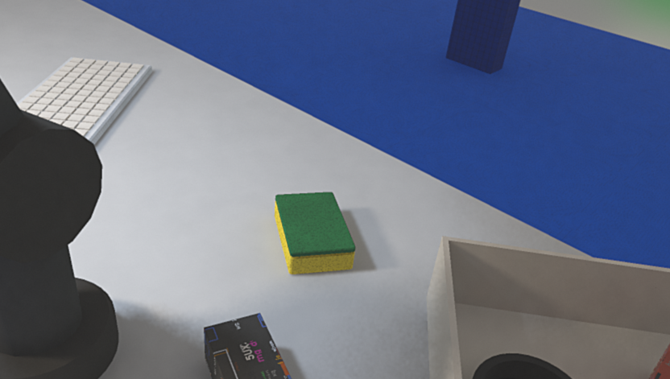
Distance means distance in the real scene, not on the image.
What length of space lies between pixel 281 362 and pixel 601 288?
0.972ft

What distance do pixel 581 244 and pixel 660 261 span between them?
270 millimetres

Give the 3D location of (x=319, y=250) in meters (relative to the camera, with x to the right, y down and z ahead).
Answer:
(-0.015, 0.059, 0.542)

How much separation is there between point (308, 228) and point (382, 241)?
0.090m

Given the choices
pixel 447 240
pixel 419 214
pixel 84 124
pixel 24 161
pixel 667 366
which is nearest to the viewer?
pixel 24 161

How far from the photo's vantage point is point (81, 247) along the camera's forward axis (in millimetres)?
555

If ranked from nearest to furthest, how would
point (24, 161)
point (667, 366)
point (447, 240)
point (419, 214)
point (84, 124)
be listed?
1. point (24, 161)
2. point (667, 366)
3. point (447, 240)
4. point (419, 214)
5. point (84, 124)

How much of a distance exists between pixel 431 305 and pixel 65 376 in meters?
0.299

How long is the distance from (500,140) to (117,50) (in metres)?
2.027

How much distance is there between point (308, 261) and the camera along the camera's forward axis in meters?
0.545

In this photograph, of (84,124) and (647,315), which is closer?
(647,315)

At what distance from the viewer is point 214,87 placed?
900mm

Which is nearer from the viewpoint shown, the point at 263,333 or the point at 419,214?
the point at 263,333

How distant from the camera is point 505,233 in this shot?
64.4 centimetres

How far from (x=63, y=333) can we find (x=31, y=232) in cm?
11.0

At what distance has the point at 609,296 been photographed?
20.21 inches

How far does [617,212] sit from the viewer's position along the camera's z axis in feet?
7.298

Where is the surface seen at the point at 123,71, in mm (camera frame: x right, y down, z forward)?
(-327, -183, 876)

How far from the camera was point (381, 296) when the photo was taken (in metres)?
0.539

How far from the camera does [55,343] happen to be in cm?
41.0

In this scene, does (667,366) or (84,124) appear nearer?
(667,366)

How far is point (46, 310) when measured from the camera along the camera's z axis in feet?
1.281

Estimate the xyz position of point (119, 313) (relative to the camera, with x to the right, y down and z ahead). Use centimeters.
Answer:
(-18.6, 10.7, 48.9)
